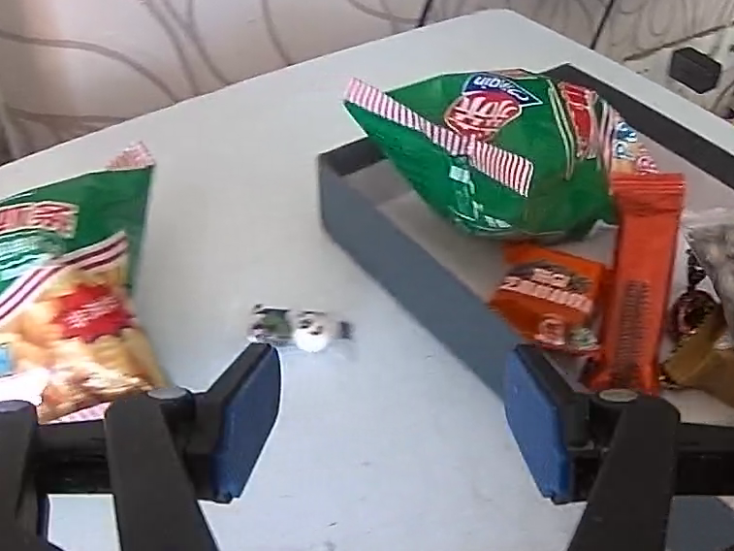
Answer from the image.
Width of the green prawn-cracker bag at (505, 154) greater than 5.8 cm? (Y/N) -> Y
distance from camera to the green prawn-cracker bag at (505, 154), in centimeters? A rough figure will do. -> 27 cm
